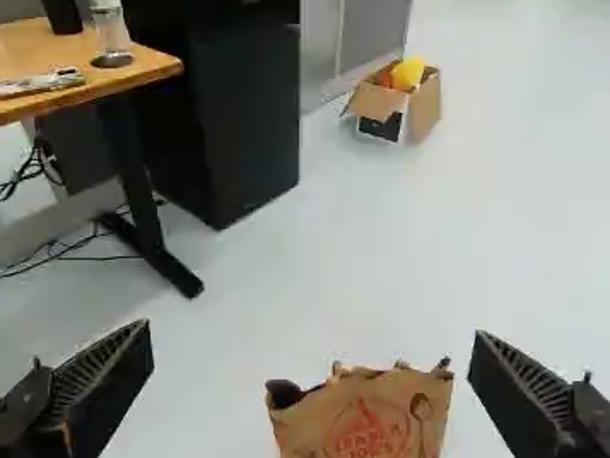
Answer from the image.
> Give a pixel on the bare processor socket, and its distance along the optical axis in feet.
Not found.
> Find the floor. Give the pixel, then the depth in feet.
(568, 248), 4.9 feet
